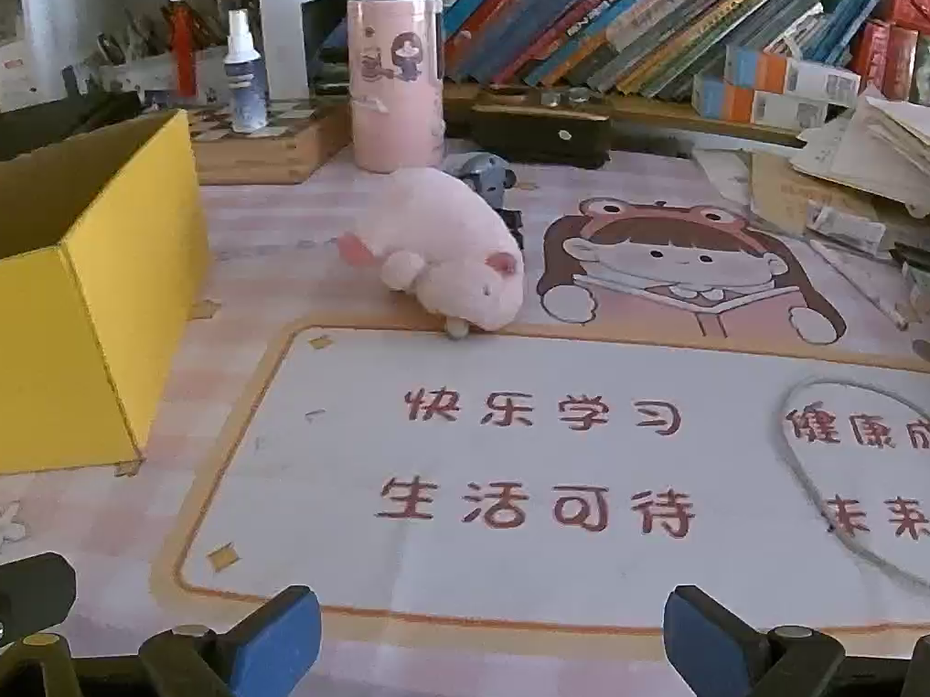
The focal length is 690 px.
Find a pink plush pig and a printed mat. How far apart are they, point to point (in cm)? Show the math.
Pink plush pig: pixel (437, 248), depth ≈ 35.0 cm
Printed mat: pixel (606, 467), depth ≈ 30.6 cm
Offset across the image ≈ 13.9 cm
Depth offset = 35.0 − 30.6 = 4.4 cm
Distance = √(offset across the image² + depth offset²) = √(13.9² + 4.4²) = 14.6 cm
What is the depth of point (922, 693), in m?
0.068
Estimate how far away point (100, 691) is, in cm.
7.2
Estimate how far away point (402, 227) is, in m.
0.349
